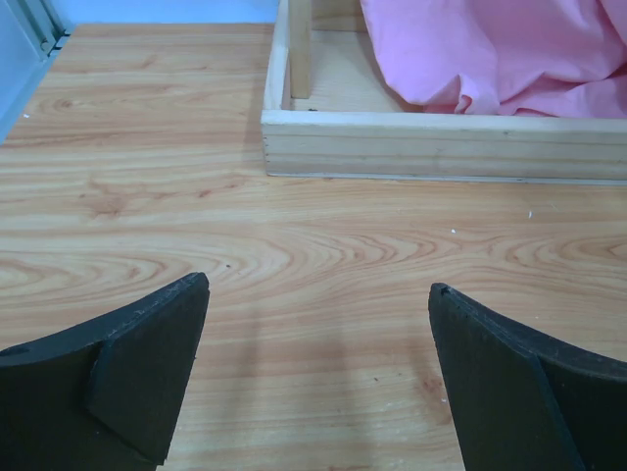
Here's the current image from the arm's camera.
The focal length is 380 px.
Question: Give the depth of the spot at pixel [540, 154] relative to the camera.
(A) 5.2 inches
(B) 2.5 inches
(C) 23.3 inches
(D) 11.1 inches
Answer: D

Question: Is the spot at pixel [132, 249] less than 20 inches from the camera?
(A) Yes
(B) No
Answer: A

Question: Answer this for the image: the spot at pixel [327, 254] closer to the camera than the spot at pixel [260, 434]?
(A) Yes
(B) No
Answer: B

